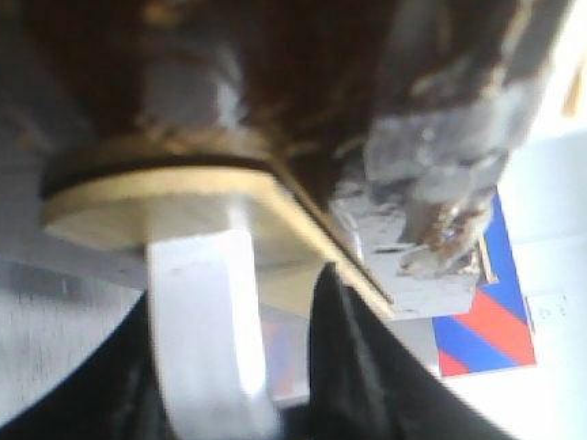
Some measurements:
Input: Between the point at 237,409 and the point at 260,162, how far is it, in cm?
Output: Best guess: 3.6 cm.
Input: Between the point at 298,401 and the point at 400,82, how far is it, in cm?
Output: Best guess: 6.1 cm.
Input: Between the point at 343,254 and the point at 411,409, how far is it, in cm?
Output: Best guess: 5.8 cm.
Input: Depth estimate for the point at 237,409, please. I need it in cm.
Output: Maybe 9.7 cm.
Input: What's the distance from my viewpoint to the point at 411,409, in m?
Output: About 0.083 m.
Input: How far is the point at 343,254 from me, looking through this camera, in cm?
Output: Looks like 13.9 cm.
